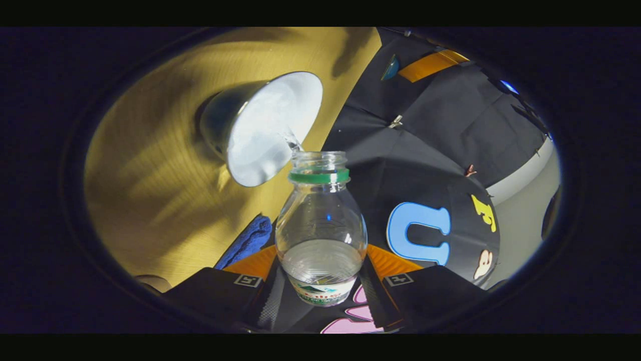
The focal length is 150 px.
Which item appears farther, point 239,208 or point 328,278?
point 239,208

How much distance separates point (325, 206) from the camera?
0.304ft

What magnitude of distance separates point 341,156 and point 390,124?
2.329 ft

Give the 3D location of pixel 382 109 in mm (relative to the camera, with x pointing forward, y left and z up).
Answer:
(607, -317, 480)

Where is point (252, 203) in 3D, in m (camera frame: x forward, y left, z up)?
(0.256, 0.124, -0.022)

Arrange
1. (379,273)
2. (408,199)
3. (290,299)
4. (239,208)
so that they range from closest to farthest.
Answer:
(379,273)
(239,208)
(290,299)
(408,199)

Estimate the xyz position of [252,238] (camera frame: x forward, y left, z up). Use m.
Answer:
(0.262, 0.134, -0.102)

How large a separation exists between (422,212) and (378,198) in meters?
0.204

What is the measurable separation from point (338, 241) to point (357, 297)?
0.379m

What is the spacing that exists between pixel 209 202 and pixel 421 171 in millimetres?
754

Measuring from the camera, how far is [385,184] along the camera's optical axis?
57.4 centimetres

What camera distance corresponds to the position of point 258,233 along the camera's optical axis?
0.275 m

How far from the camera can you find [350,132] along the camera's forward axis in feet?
2.062

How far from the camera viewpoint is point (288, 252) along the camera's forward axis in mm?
96

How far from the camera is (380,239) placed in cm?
49.5

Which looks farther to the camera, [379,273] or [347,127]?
[347,127]

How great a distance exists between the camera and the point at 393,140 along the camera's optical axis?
0.606 meters

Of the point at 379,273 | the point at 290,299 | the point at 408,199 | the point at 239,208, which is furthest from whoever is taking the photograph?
the point at 408,199

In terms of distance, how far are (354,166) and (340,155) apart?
0.535 metres

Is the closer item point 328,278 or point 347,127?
point 328,278

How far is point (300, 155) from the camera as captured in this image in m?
0.089

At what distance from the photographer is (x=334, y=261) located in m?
0.091

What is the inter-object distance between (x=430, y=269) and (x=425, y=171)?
0.686 meters
